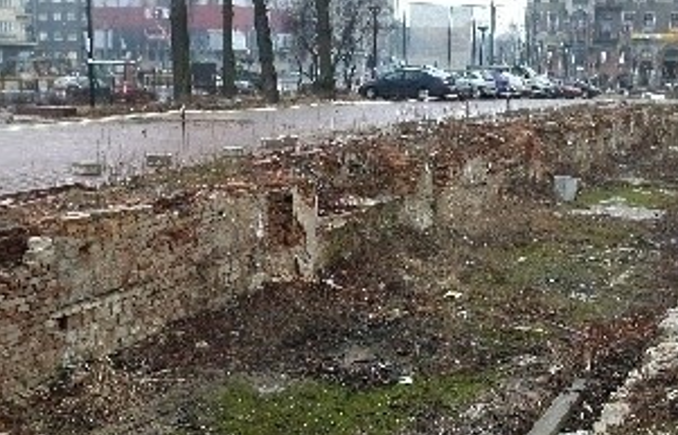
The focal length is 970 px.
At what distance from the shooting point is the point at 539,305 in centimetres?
995

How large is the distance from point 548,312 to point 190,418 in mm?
4399

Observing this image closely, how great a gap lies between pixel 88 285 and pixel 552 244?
24.2 feet

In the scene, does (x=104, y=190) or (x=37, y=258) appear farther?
(x=104, y=190)

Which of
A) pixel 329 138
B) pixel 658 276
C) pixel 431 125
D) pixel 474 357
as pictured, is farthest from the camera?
pixel 431 125

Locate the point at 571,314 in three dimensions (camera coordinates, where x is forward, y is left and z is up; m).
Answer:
(9.71, -2.31, -0.97)

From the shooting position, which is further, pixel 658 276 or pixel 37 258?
pixel 658 276

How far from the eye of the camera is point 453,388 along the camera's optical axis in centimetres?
743

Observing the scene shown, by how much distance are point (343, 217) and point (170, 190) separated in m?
2.42

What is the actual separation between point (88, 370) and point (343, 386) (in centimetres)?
199

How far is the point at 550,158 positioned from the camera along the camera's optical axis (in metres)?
18.9

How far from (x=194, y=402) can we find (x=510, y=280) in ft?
16.6

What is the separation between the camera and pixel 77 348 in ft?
25.0

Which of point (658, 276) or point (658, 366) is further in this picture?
point (658, 276)

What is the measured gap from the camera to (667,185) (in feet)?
65.8

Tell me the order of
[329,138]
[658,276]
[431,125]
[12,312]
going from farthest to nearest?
[431,125] → [329,138] → [658,276] → [12,312]

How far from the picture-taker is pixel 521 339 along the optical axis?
8.79 meters

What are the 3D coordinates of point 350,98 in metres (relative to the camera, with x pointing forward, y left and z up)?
(34.33, -0.37, 4.11)

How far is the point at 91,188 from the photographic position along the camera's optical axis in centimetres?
937

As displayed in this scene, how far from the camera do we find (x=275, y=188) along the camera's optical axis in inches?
396

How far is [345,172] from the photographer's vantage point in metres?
12.2

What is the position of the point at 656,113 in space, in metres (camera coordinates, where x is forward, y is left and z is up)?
(31.69, -10.09, 3.25)

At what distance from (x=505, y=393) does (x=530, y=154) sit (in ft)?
35.9
